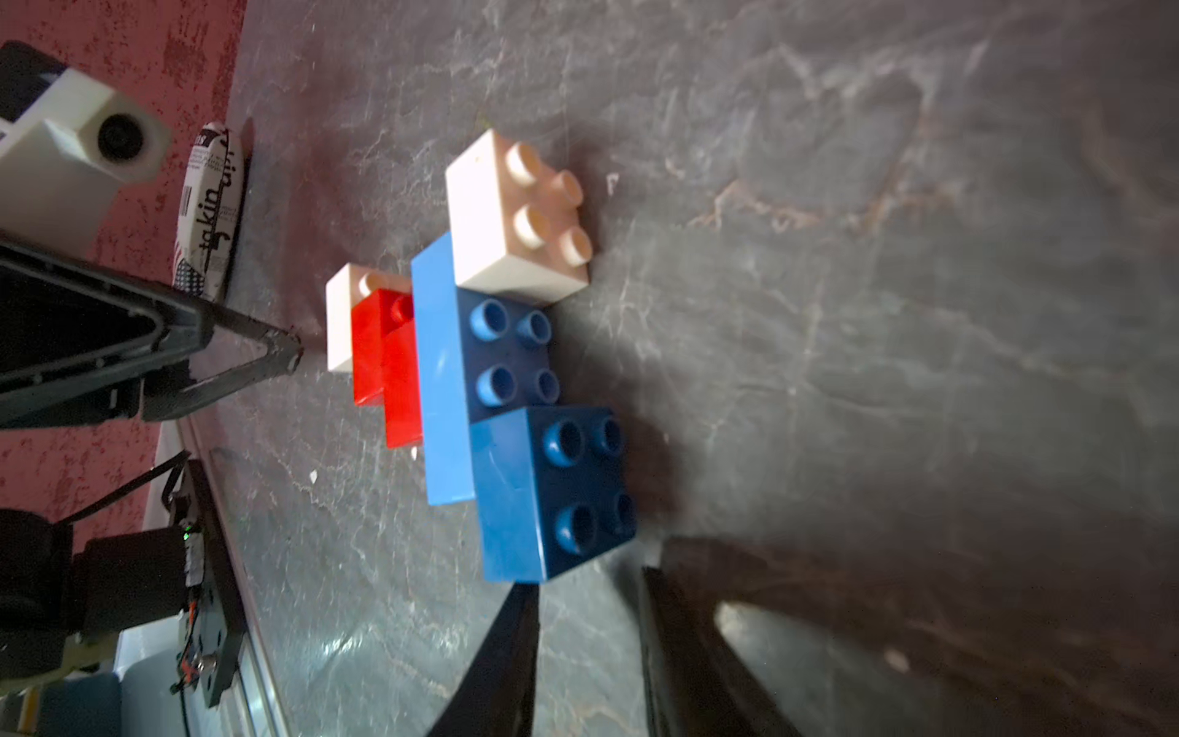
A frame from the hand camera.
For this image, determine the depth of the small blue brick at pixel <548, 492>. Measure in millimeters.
85 mm
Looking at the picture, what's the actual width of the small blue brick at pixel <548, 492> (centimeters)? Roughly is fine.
3 cm
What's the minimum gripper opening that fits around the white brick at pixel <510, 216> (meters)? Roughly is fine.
0.04 m
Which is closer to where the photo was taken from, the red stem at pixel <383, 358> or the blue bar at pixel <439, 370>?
the blue bar
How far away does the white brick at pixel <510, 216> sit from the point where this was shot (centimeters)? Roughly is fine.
10 cm
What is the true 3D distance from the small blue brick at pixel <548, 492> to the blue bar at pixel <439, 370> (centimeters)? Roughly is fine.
4 cm
